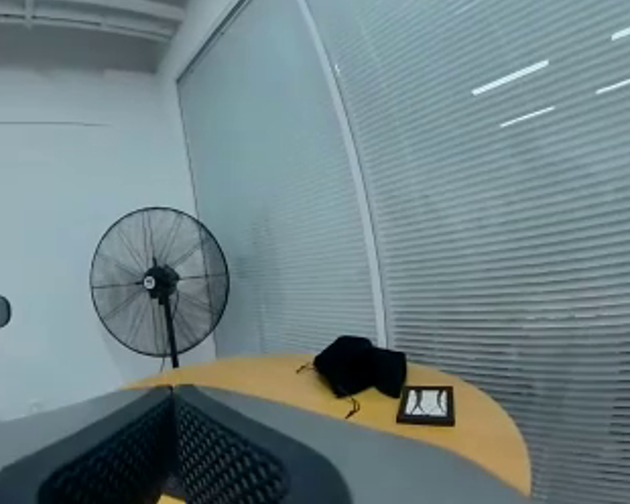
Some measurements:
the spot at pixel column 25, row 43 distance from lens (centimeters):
112
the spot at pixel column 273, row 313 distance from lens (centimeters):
145
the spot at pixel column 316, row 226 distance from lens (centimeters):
124
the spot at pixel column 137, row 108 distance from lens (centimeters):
172
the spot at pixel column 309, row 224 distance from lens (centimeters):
126
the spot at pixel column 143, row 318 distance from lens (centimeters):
137
